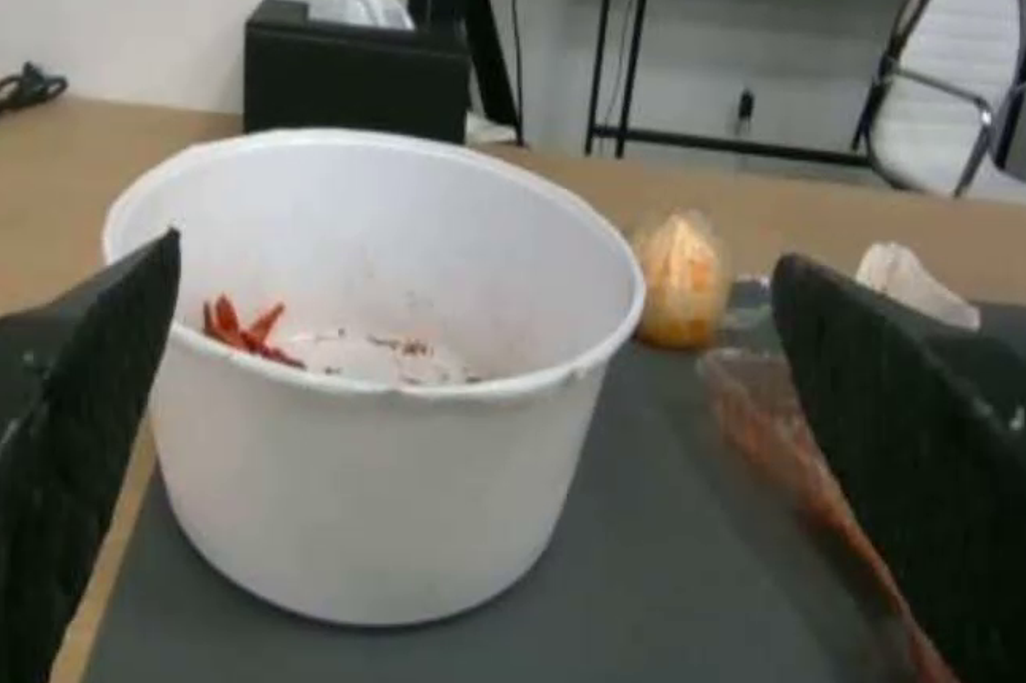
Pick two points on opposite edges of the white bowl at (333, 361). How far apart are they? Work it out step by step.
True span ≈ 21.9 cm
Endpoints: (244, 586), (422, 142)
Apparent span = √((422 − 244)² + (586 − 142)²) = 478 px
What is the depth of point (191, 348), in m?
0.254
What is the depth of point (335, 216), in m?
0.440
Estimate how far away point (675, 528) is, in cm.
36.2
